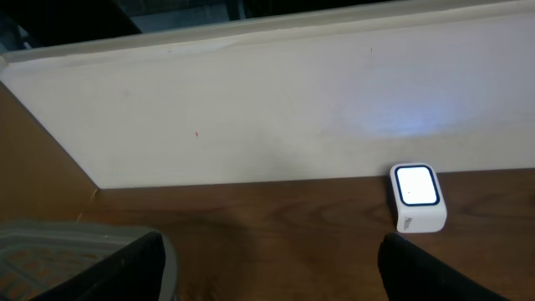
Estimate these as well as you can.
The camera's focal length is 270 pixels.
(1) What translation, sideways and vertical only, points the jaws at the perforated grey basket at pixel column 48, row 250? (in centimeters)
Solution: Left 28.0 cm and down 19.2 cm
